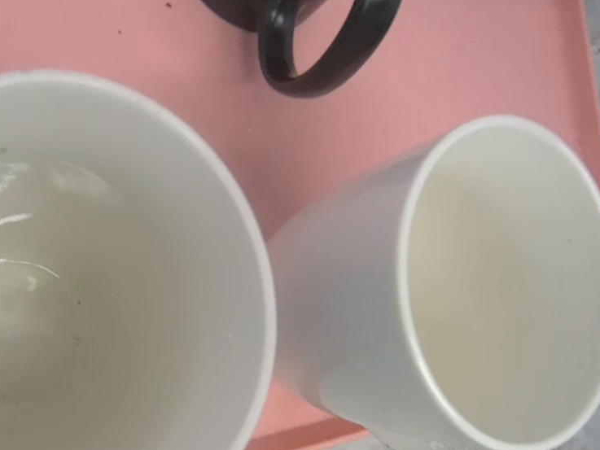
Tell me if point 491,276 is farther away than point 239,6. Nope.
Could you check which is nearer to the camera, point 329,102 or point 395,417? Point 395,417.
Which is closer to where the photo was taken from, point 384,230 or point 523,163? Point 384,230.
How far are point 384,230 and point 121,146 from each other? 6.7 cm.
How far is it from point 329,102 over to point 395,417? 15.7 cm.
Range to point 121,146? 11.3 cm.
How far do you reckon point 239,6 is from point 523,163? 12.6 cm.
